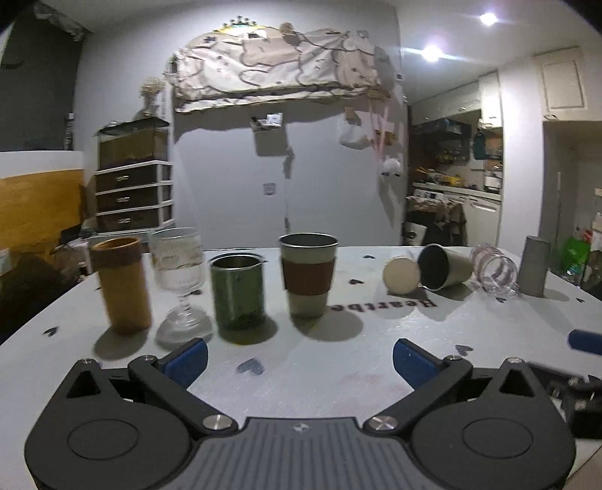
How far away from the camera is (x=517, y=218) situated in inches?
58.23

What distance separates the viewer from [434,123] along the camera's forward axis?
2449mm

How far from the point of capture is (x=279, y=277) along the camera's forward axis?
1.674 ft

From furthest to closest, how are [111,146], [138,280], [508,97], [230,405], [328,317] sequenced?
[508,97]
[111,146]
[328,317]
[138,280]
[230,405]

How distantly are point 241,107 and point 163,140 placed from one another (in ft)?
1.22

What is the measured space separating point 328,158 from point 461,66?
159.5 centimetres

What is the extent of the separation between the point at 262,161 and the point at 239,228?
325mm

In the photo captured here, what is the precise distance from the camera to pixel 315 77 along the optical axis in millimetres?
1001

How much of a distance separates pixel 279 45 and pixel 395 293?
1.20 m

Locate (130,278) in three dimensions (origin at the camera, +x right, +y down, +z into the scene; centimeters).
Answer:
(-20.8, 0.4, 29.9)

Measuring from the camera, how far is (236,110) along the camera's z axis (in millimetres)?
1056

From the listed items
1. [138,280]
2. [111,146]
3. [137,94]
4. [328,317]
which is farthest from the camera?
[137,94]

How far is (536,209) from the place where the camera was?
4.187ft

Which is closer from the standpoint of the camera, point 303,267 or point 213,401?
point 213,401

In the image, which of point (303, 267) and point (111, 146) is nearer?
point (303, 267)

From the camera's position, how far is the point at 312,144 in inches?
44.95

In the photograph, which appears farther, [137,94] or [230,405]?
[137,94]

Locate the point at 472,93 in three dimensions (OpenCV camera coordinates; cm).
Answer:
(149.8, -157.9, 171.7)

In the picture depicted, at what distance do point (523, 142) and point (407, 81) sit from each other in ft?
4.33

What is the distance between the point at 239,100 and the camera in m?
1.01

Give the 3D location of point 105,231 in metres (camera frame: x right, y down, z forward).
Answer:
(-0.830, -0.186, 0.972)

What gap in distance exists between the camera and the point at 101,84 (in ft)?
2.96

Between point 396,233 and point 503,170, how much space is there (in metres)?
1.19
